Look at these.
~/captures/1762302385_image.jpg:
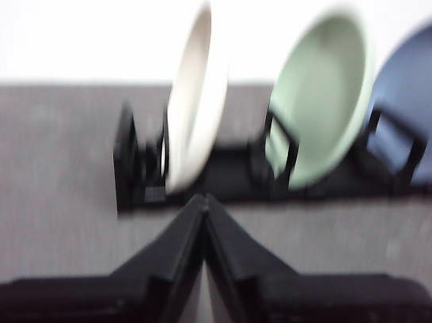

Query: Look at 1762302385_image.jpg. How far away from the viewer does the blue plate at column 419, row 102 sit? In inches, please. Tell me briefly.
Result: About 18.7 inches.
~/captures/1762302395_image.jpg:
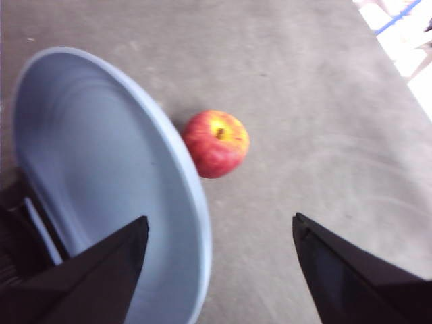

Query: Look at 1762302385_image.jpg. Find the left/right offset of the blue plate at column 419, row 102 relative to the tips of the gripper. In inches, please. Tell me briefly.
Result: Roughly 11.2 inches right.
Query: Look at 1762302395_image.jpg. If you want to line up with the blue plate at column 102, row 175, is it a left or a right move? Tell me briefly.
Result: My answer: left.
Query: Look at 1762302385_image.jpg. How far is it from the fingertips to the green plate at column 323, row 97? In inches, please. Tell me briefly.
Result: The green plate at column 323, row 97 is 13.2 inches away.
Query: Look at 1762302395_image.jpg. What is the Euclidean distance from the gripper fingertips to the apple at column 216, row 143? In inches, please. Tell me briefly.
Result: The fingertips are 7.9 inches from the apple at column 216, row 143.
